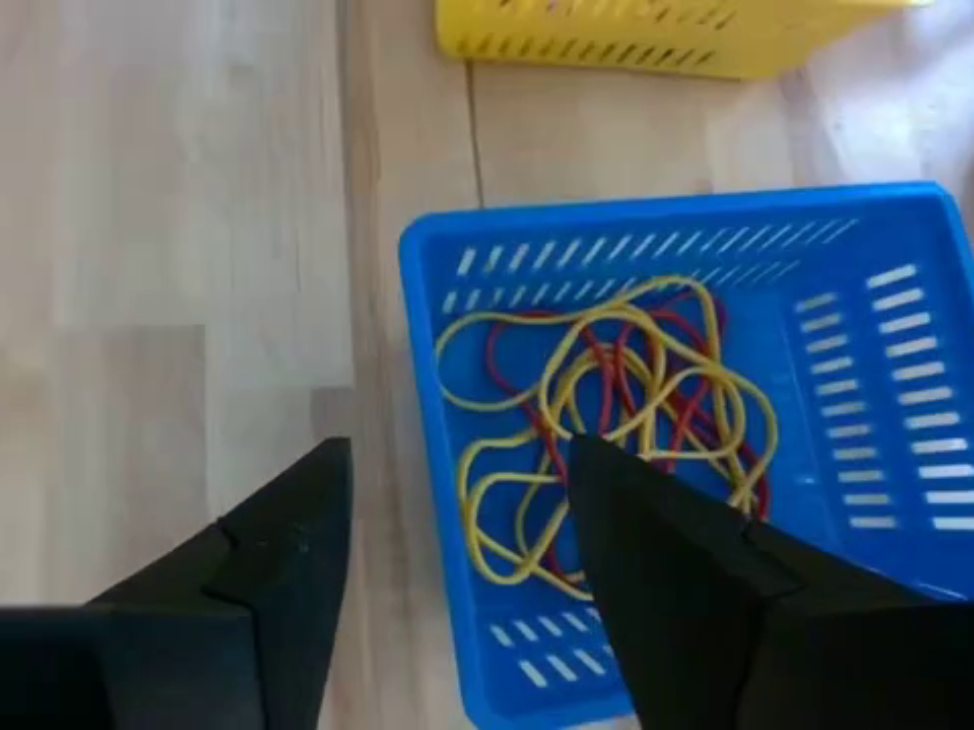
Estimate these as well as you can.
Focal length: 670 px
(1) Along the approach vector, what's the offset from the TCP to the blue basket at 837,264? I need it in cm. Format: JSON
Solution: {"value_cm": 10}
(2) Where does the yellow basket at 733,39 sit relative to the end effector, in its frame, along all three axes? I need it in cm. Format: JSON Count right and up and forward as positive.
Solution: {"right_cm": 9, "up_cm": 8, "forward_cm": 14}
(3) Give the horizontal offset in the image from the fingertips to the blue basket at 837,264. I need it in cm. Format: JSON Use signs: + is right.
Solution: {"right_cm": 12}
(4) Is it an upward or downward move in the gripper's image to point at the blue basket at 837,264? Format: JSON
Solution: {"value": "up"}
